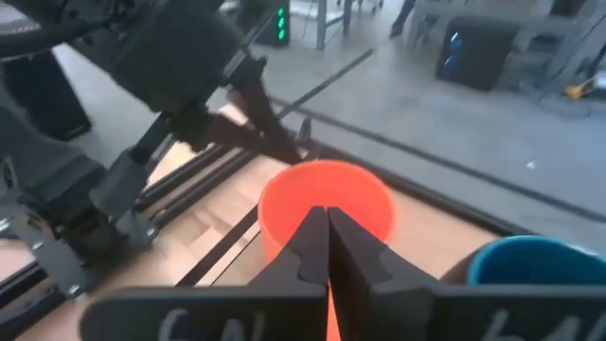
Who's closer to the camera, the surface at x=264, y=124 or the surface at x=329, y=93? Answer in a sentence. The surface at x=264, y=124 is closest.
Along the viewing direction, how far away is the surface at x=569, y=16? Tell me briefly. About 2.470 metres.
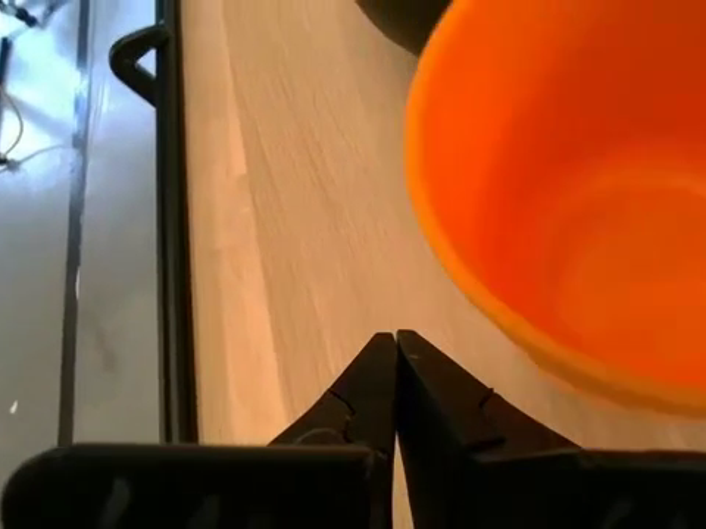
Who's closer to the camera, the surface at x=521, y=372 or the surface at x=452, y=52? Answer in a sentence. The surface at x=452, y=52 is closest.
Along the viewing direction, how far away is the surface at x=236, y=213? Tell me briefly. About 0.412 metres.
